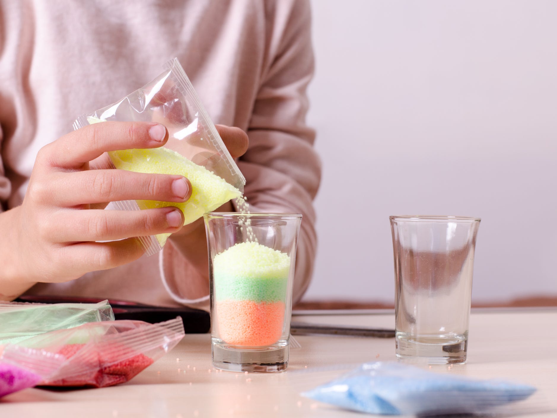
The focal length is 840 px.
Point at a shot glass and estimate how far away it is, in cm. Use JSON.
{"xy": [251, 288], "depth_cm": 39.3}
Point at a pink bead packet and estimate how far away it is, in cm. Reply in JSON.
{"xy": [107, 350], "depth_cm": 35.5}
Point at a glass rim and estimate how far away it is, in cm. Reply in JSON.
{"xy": [251, 215], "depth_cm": 39.1}
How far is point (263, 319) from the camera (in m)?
0.393
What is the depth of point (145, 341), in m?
0.367
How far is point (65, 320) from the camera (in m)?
0.413
